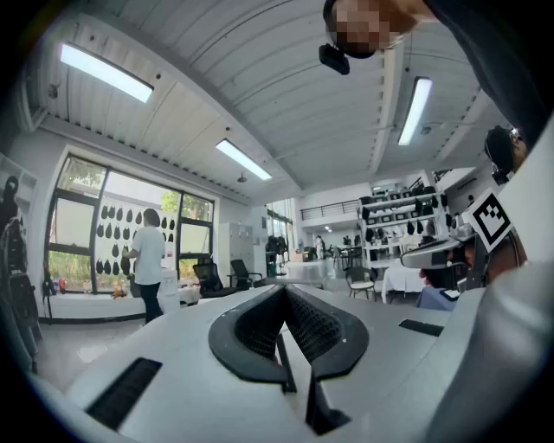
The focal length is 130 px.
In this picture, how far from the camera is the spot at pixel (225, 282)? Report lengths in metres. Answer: It's 2.80 metres away.
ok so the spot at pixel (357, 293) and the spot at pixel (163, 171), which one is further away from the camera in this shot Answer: Farther: the spot at pixel (357, 293)
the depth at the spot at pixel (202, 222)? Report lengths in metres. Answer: I'd estimate 3.18 metres.
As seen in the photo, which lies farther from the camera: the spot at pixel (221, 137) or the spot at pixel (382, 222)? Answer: Farther: the spot at pixel (382, 222)
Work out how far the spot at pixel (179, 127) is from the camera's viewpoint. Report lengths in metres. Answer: Somewhere near 1.40 metres.
